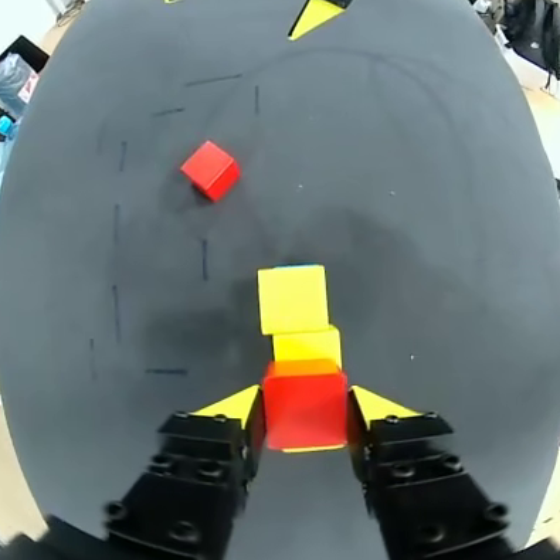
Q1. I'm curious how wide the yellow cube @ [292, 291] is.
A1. 1.2 inches

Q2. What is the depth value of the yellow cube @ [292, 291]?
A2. 5.3 inches

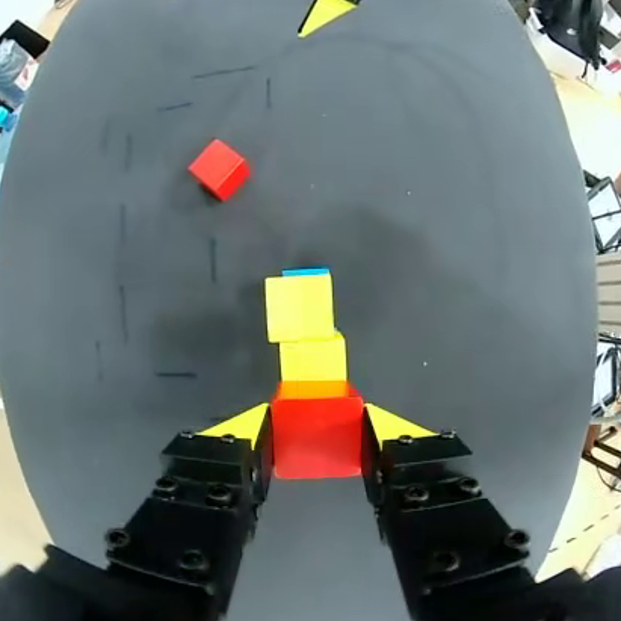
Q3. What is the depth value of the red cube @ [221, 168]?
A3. 8.1 inches

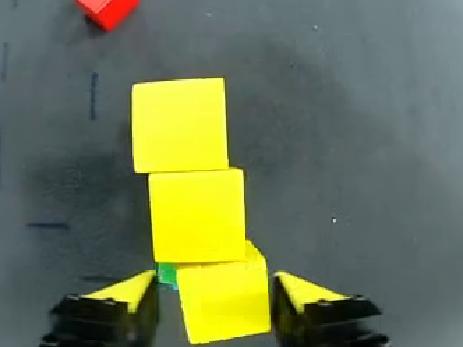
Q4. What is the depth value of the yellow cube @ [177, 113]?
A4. 3.7 inches

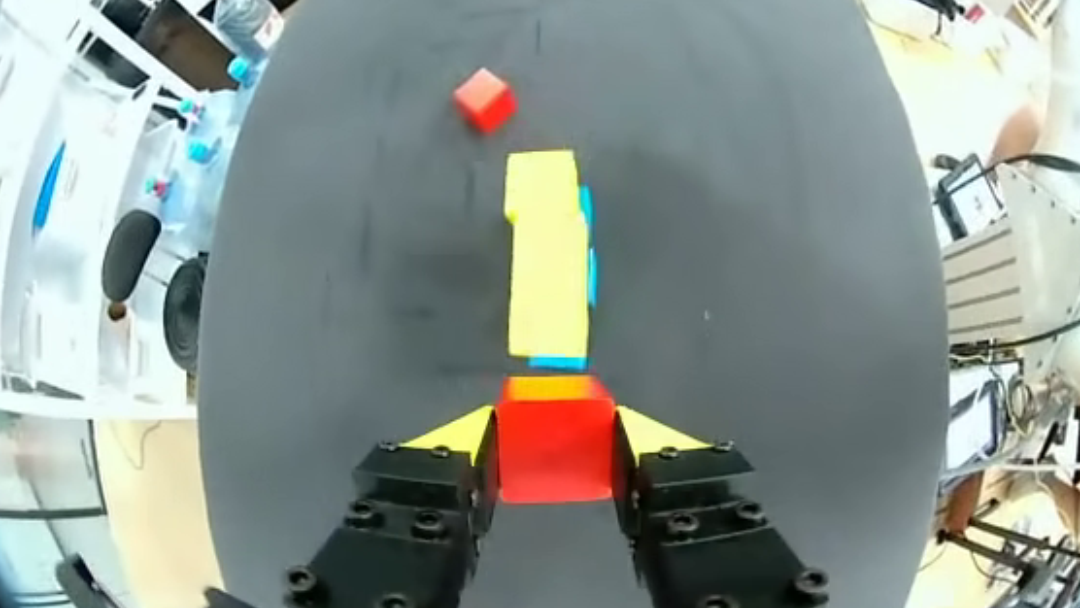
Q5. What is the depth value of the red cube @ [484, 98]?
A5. 10.6 inches

